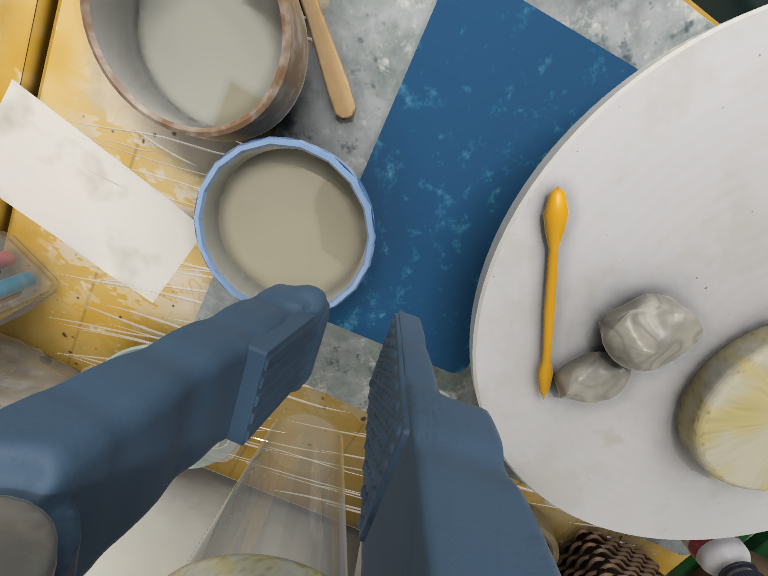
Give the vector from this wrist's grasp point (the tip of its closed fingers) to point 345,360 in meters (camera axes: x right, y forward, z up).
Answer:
(-0.025, 0.120, -0.028)

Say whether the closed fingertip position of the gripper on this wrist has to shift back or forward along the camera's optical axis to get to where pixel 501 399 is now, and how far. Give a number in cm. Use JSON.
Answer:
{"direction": "forward", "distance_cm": 5.0}

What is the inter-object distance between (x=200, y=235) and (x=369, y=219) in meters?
0.08

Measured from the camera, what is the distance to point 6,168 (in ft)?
0.72

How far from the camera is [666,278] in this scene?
0.17 meters

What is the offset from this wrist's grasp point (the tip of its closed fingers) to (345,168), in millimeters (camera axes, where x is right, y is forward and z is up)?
(-15, 24, 75)

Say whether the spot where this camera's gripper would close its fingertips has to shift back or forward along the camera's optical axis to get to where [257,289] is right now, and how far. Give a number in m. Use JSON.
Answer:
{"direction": "forward", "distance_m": 0.057}

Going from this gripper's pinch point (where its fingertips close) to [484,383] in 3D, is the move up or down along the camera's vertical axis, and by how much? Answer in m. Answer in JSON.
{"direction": "down", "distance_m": 0.026}

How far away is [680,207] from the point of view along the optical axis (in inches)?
6.27

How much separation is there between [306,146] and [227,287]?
0.256 feet

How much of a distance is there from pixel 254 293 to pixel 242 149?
0.07 m

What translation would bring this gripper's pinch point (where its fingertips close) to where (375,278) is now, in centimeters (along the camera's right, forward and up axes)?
(-0.4, 9.7, 2.8)

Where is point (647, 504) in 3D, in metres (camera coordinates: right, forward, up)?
(0.152, 0.219, -0.125)

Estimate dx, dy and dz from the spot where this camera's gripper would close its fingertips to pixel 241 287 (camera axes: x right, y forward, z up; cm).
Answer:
(-7.1, 5.0, 2.3)

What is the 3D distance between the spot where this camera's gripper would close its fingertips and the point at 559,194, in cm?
9.4

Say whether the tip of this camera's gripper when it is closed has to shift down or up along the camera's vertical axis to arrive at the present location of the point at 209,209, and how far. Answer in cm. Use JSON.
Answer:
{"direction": "up", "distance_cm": 6.0}

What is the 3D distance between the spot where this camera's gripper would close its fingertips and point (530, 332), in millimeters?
80

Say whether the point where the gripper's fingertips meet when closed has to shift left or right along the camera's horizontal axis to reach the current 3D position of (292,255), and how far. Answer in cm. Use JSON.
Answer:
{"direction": "left", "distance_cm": 4.7}

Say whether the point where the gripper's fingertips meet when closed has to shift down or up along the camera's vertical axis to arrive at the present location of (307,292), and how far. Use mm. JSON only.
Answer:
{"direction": "up", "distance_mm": 21}

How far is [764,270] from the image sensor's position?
0.554 feet
